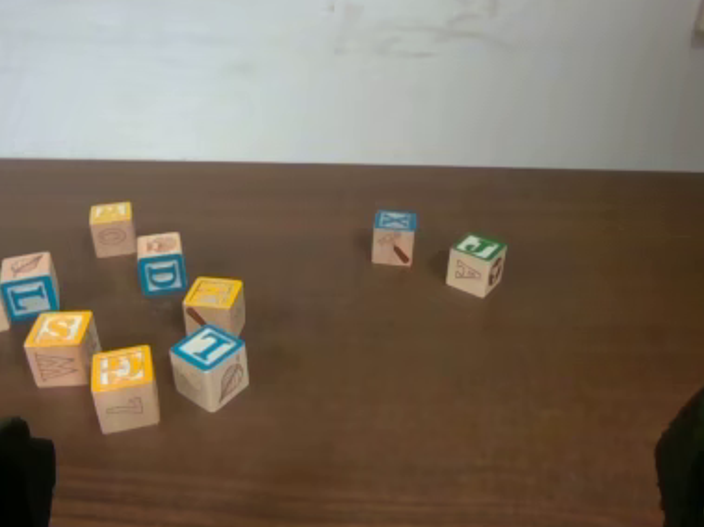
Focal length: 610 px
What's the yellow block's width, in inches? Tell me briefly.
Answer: I'd say 1.6 in.
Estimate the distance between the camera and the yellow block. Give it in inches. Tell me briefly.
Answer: I'd estimate 13.2 in.
